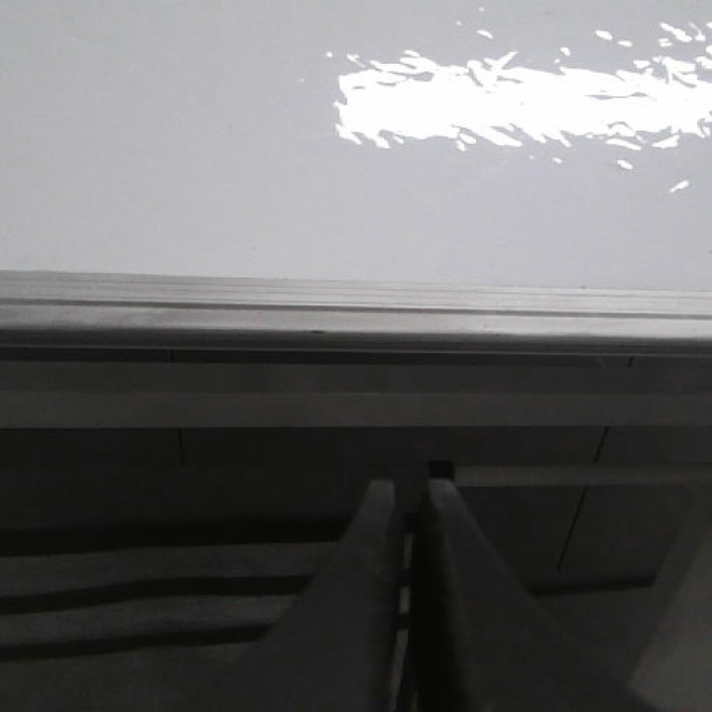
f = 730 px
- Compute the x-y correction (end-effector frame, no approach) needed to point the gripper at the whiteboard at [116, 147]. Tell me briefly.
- I'd say 3.7 inches to the left and 1.7 inches up.
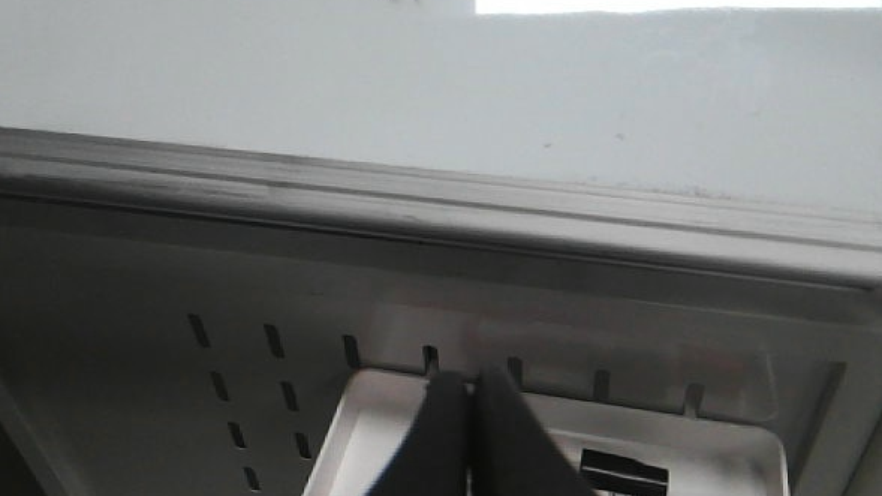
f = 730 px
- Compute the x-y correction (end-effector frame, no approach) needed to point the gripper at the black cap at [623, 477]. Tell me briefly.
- I'd say 2.7 inches to the right and 5.8 inches down.
